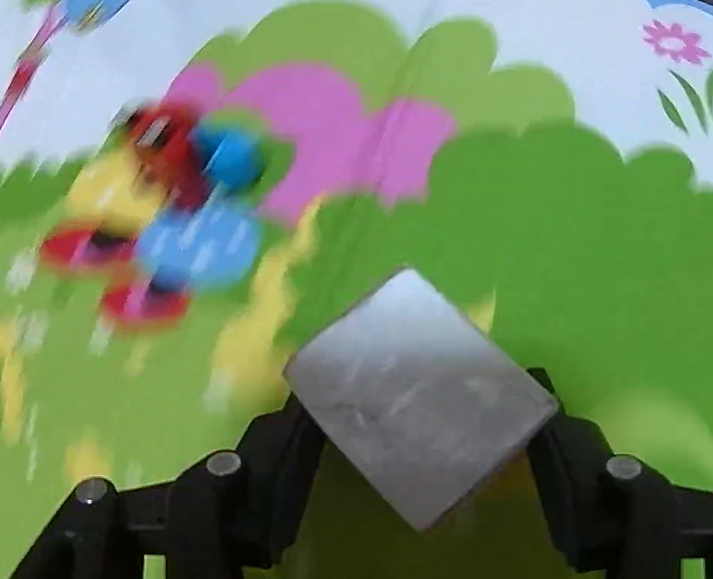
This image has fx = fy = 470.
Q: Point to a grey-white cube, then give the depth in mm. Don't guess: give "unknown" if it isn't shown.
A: (419, 397), 79 millimeters
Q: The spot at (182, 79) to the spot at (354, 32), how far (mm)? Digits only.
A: 91
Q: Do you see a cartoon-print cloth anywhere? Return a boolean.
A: True
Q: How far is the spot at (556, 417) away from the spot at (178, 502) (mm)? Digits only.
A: 76
